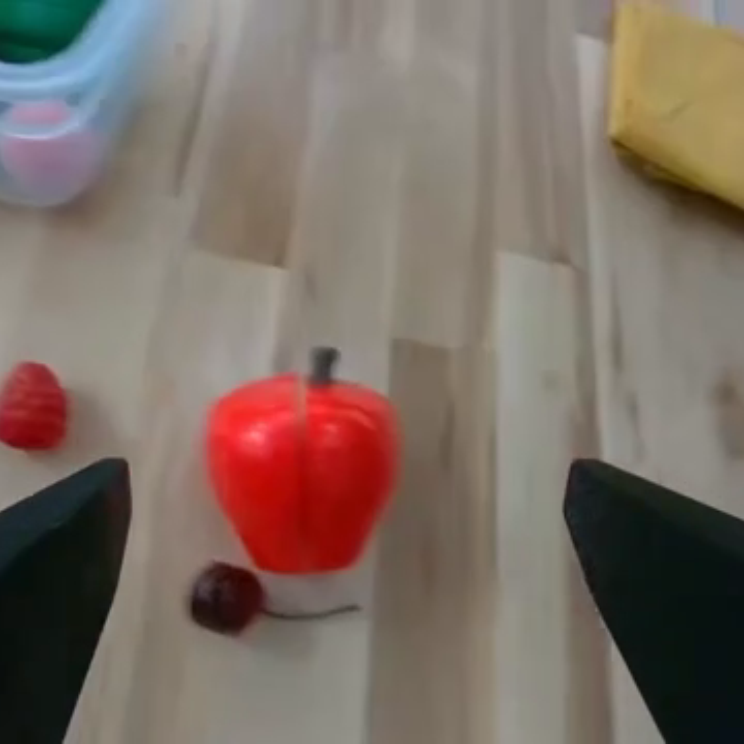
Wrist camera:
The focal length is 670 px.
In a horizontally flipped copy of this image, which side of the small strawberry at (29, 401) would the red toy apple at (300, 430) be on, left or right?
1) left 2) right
1
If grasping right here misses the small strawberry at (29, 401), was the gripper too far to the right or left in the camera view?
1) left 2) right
2
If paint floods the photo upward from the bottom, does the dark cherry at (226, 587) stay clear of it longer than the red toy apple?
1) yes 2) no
2
